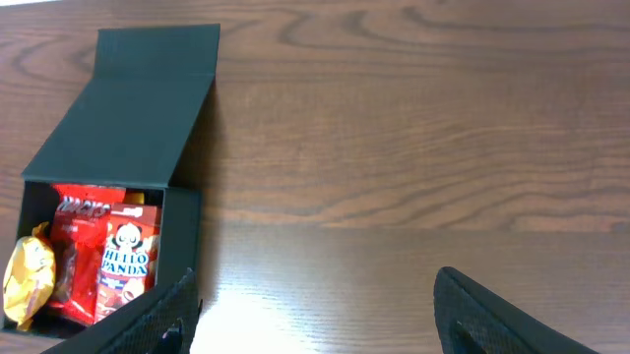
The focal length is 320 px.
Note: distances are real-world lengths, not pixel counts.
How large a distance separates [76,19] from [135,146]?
28.8cm

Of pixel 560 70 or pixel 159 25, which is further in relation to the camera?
pixel 159 25

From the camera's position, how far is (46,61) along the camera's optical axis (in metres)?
0.500

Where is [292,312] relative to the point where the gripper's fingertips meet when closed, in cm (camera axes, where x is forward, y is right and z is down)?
(30.2, -2.4, 13.6)

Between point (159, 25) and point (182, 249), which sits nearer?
point (182, 249)

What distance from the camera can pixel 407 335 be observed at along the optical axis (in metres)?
0.373

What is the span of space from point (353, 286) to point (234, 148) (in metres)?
0.236

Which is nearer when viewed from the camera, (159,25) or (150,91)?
(150,91)

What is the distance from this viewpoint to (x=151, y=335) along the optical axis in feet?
0.234

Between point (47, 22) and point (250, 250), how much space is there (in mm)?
496

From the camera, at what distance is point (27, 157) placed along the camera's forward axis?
1.595ft

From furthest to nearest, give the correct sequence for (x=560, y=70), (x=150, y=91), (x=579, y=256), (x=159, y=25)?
(x=159, y=25), (x=150, y=91), (x=560, y=70), (x=579, y=256)

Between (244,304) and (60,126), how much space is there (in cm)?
34.7

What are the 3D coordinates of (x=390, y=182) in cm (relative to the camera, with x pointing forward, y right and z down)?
(39.5, 9.7, 0.9)

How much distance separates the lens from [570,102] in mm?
371

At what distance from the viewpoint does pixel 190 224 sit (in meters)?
0.409

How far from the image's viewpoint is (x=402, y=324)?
375mm

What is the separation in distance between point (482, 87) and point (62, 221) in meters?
0.553

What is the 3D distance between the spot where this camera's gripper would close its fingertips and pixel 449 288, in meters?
0.038

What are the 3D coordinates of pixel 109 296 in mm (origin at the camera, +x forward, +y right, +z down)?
(351, -225, 135)

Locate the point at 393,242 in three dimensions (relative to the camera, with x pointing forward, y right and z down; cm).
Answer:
(38.7, 9.8, 8.1)

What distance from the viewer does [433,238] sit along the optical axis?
1.246 feet

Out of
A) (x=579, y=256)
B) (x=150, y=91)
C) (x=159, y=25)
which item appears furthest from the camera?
(x=159, y=25)

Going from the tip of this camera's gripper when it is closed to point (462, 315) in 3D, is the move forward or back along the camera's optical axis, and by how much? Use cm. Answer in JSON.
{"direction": "back", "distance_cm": 2.0}

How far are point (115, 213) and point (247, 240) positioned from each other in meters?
0.156

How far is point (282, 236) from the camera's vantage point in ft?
1.344

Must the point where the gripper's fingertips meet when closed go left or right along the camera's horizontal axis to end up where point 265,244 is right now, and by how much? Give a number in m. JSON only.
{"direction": "left", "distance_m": 0.060}
